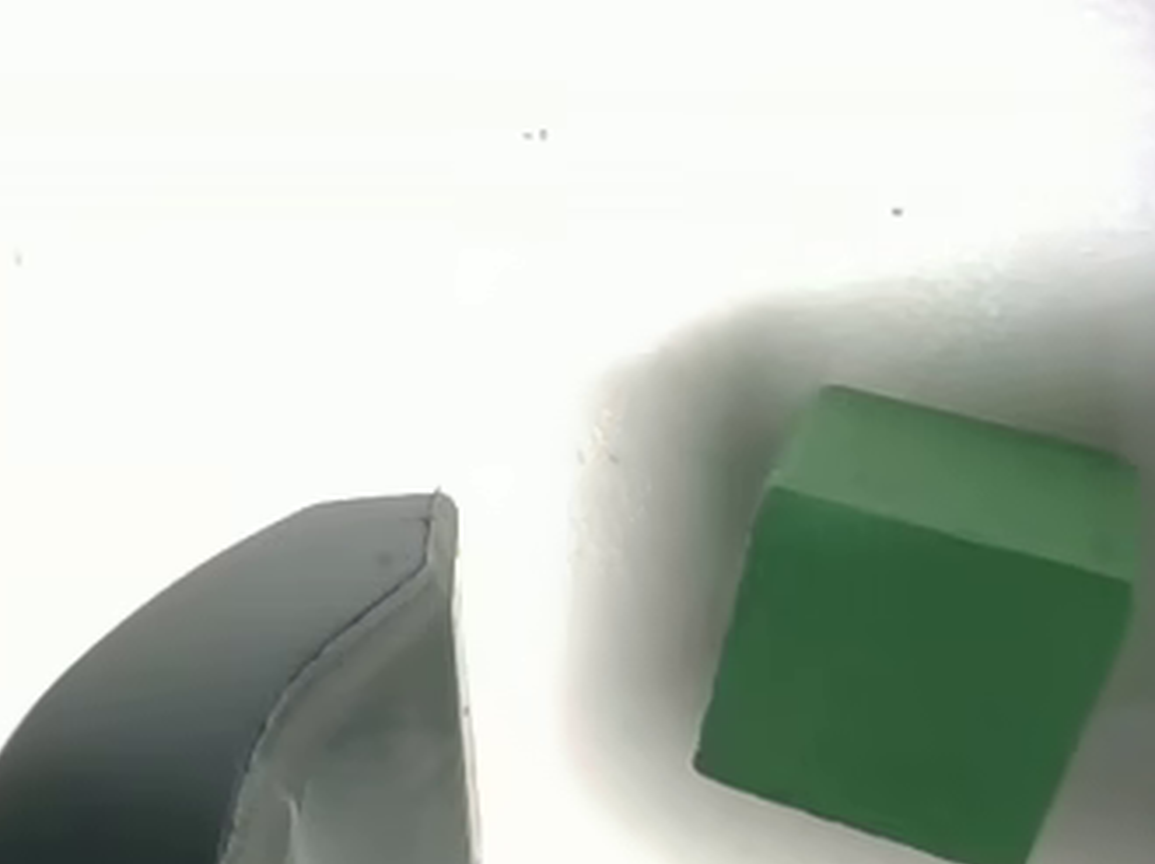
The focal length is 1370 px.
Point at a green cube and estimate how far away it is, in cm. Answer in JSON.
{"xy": [922, 624], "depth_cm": 14.8}
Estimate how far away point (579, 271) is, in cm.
18.7
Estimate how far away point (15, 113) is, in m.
0.213
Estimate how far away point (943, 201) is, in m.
0.165
